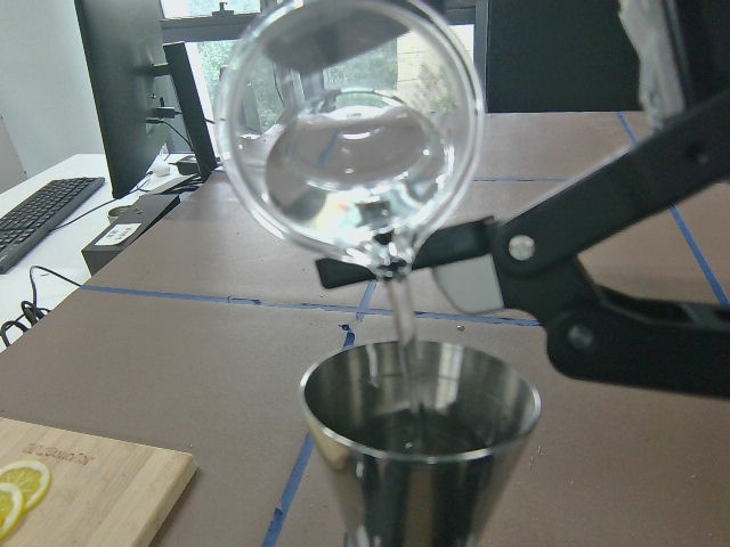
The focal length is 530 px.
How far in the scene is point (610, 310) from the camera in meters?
0.099

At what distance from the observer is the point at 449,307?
2.022 ft

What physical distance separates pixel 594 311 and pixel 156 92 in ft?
3.803

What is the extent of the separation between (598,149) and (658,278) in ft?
1.483

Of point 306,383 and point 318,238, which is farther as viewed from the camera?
point 306,383

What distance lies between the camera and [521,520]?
0.390 m

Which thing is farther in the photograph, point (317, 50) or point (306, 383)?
point (306, 383)

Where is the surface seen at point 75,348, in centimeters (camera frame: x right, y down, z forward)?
(-33.4, 8.3, 61.1)

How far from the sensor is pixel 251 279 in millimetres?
707

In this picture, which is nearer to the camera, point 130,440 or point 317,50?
point 317,50

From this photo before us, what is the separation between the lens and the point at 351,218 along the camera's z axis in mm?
113

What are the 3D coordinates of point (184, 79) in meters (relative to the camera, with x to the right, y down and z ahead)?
(-0.361, -0.394, 1.056)

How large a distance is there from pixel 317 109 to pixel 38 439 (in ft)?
1.606

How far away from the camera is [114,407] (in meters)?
0.524

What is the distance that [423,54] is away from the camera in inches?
4.25

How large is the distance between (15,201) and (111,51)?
2.108 ft

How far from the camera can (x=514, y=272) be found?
10.4 cm

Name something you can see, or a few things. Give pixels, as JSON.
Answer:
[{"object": "jigger", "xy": [420, 449]}, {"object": "glass cup", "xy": [343, 149]}]
